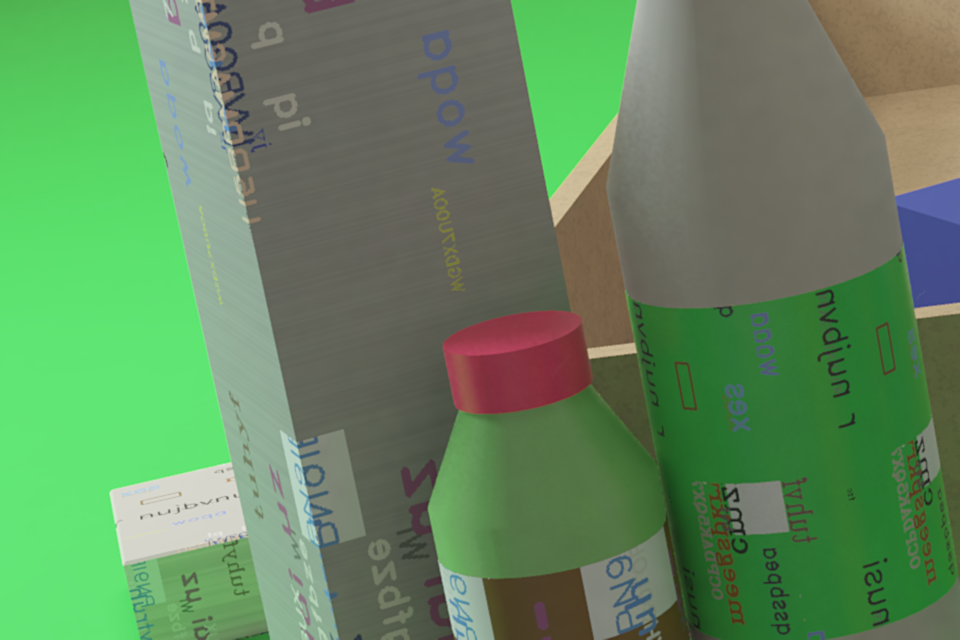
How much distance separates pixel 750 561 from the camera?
0.725 m

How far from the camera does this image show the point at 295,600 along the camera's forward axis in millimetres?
792

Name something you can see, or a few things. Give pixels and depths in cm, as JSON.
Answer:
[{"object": "bottle", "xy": [547, 496], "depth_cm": 71.5}]

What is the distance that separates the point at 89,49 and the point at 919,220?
1.047m

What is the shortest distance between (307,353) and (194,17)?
3.01 inches

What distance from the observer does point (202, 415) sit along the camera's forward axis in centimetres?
114.7

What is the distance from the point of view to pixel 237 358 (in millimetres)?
783

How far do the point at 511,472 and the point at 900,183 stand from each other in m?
0.568

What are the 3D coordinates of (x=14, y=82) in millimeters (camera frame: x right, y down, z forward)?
(-255, -130, 1888)

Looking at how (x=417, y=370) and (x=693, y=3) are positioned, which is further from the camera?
(x=417, y=370)

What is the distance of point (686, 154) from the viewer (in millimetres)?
706

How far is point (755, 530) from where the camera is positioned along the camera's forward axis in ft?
2.370

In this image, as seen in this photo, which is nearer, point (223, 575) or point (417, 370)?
point (417, 370)

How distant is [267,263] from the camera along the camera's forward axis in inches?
29.08

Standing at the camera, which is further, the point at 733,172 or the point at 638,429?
the point at 638,429

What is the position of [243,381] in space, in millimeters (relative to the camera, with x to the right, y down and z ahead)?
(-54, 14, 783)

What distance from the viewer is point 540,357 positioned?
0.716 meters

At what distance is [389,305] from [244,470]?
7.9 centimetres
